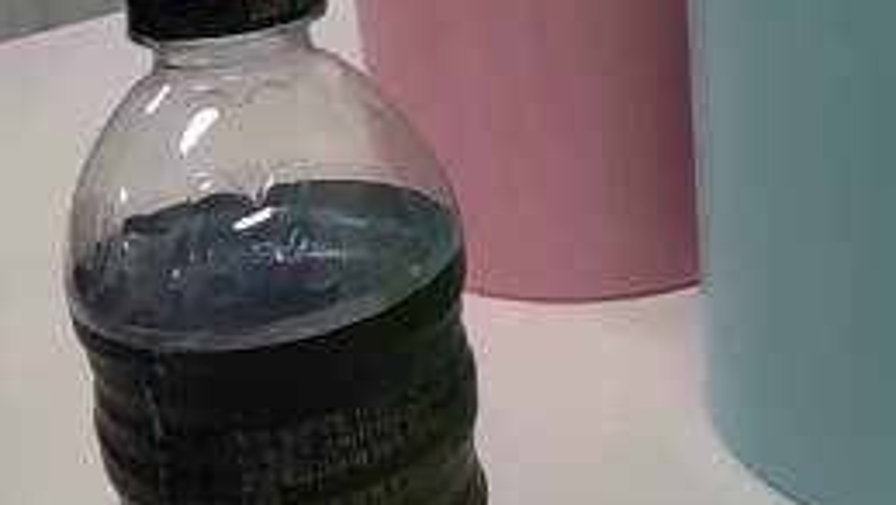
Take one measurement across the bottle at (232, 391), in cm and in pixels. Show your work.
Actual span ≈ 6.4 cm
Opposite edges: (94, 409), (472, 362)
Span in the image = √((472 - 94)² + (409 - 362)²) = 381 px
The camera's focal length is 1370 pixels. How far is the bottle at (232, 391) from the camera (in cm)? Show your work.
Distance = focal length · actual span / span in the image = 1370 · 6.4 / 381 = 23.0 cm
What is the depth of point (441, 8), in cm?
43.9
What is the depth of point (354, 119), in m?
0.219
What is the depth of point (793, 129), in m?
0.304
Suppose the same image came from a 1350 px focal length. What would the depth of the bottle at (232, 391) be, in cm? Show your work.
Distance = focal length · actual span / span in the image = 1350 · 6.4 / 381 = 22.7 cm
